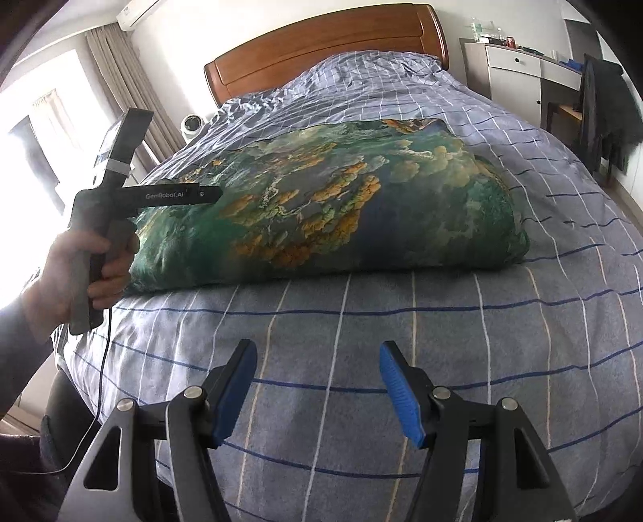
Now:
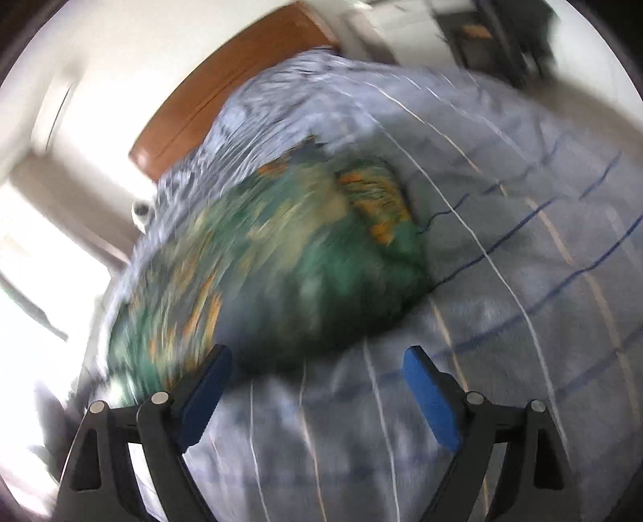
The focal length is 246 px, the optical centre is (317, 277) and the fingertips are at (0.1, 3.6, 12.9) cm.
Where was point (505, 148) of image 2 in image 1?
[579, 204]
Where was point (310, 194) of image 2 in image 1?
[463, 151]
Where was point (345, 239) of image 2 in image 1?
[498, 191]
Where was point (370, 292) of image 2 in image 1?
[504, 240]
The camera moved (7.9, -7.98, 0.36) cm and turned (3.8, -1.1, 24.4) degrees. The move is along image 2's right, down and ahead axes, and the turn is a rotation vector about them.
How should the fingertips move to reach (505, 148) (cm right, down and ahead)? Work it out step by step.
In image 1: (579, 204)
Lens distortion: too large to triangulate
Estimated depth ≈ 15.0 cm
Right of the camera ≈ 17.1 cm
Down from the camera ≈ -11.6 cm
From the fingertips = (right, down, depth) - fingertips = (17.1, -11.6, 15.0) - (0.1, 3.6, 12.9) = (17.0, -15.2, 2.1) cm
Between the fingers? no
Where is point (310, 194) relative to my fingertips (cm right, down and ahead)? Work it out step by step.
In image 1: (463, 151)
Lens distortion: too large to triangulate
Estimated depth ≈ 16.5 cm
Right of the camera ≈ -0.5 cm
Down from the camera ≈ -5.8 cm
From the fingertips = (right, down, depth) - fingertips = (-0.5, -5.8, 16.5) - (0.1, 3.6, 12.9) = (-0.6, -9.4, 3.6) cm
Between the fingers? no
